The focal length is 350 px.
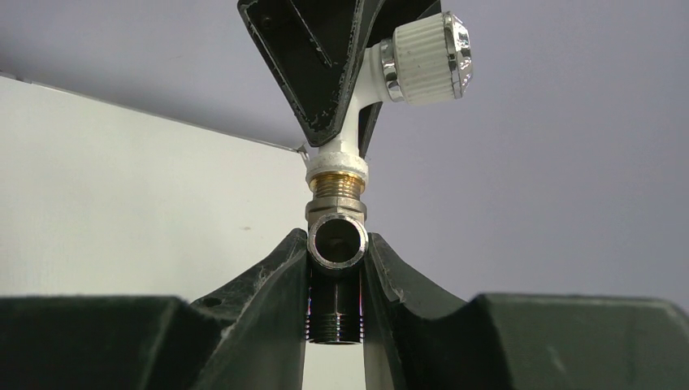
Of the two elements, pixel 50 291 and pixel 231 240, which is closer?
pixel 50 291

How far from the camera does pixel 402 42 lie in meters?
0.155

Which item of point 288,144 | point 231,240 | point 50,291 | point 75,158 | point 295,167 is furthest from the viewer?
point 288,144

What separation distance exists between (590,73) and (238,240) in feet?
2.287

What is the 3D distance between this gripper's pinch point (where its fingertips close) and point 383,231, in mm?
734

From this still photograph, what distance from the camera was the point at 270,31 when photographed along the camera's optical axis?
16.9cm

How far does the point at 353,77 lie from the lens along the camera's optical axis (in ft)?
0.519

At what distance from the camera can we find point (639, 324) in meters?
0.032

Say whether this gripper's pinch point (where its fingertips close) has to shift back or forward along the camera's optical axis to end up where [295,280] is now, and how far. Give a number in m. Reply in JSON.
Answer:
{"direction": "back", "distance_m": 0.051}

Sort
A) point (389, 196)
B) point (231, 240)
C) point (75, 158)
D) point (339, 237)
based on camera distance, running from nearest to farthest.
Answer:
point (339, 237) < point (75, 158) < point (231, 240) < point (389, 196)

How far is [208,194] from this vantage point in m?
0.690

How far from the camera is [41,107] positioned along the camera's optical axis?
1.835 ft

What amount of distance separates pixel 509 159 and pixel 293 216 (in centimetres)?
47.9

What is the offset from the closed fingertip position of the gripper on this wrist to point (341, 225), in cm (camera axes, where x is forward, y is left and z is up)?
(-2.6, -0.2, 0.7)

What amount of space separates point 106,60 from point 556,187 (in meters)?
0.852

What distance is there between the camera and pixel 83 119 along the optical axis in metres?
0.599

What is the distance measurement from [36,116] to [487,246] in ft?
2.681

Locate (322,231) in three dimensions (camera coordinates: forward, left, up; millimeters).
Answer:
(123, 7, -13)

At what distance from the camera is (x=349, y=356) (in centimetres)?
68.4

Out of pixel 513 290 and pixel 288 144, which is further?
pixel 288 144

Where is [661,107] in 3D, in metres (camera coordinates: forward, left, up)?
(0.533, -0.492, 0.132)

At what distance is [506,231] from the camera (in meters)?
0.674

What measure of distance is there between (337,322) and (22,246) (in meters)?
0.504

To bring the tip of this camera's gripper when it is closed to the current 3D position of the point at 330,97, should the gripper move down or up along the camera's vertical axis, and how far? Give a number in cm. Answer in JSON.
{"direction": "up", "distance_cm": 6.1}

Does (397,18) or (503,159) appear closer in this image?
(397,18)

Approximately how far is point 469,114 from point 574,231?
30.5cm

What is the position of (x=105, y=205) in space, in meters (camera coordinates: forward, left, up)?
(0.532, 0.363, -0.019)
